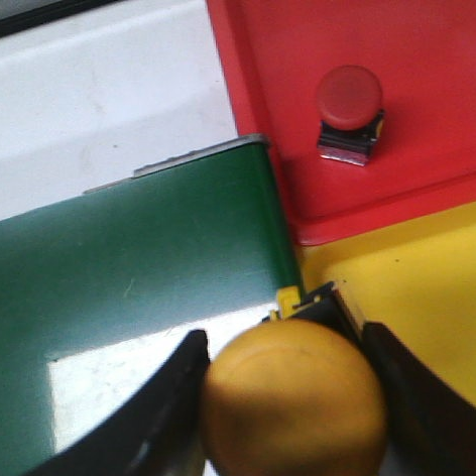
From the lens, the red button is about 0.279 meters away.
From the image, the width of the red button is estimated at 0.036 meters.
